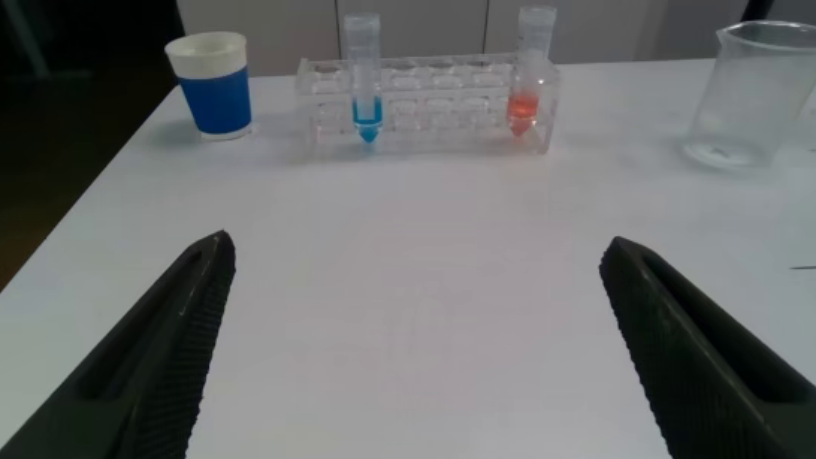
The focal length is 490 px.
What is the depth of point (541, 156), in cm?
45.7
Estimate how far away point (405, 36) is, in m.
1.290
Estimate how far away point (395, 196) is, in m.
0.415
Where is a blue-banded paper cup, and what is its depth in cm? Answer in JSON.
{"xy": [206, 54], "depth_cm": 44.3}
